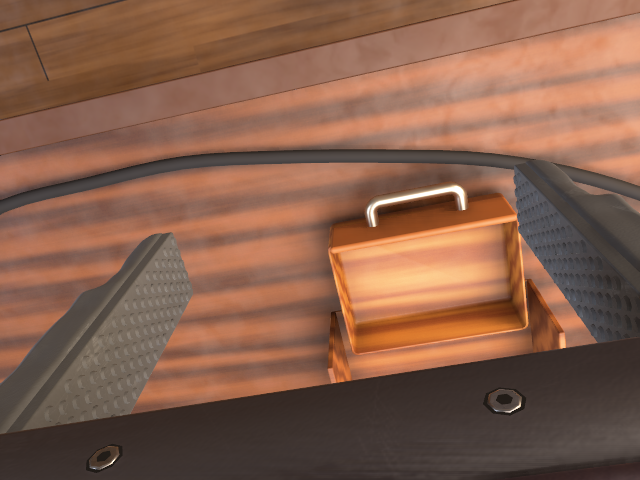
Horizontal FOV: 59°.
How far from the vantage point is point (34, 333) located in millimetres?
789

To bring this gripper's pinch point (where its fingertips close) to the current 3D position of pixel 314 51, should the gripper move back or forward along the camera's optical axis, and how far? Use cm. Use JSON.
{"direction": "forward", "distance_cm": 42.7}

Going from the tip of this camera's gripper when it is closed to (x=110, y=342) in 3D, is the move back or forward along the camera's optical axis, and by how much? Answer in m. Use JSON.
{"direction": "back", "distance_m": 0.049}

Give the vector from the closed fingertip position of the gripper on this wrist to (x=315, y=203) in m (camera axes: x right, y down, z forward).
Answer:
(-0.013, -0.042, 0.503)

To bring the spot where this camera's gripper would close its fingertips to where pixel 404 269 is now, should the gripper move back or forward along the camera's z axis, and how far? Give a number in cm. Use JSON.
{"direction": "forward", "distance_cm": 52.7}

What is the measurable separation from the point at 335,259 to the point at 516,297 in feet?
0.742

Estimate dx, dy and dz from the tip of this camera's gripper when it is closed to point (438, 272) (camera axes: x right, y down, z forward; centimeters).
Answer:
(14.2, 4.3, 52.6)

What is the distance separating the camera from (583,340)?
29.43 inches

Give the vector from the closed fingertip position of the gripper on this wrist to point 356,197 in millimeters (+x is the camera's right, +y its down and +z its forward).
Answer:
(36, -49, 497)

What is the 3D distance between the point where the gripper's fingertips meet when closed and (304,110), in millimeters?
481

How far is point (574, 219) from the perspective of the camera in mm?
130

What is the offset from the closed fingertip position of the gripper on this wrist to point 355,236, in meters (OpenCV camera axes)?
(0.031, -0.001, 0.434)

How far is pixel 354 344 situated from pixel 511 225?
235mm

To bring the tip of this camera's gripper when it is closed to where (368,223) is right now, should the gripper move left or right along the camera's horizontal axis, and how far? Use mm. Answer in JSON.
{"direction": "right", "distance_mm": 47}

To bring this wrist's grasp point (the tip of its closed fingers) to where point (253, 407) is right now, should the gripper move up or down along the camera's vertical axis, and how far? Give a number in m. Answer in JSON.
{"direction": "down", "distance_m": 0.025}

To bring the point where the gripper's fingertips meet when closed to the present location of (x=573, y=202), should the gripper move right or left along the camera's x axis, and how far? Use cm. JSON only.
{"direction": "right", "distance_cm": 5.3}

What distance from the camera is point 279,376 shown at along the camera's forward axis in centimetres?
79.7

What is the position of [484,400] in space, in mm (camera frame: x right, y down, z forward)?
(19, 19, 67)

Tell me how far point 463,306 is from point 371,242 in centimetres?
20.0

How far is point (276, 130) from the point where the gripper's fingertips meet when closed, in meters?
0.489
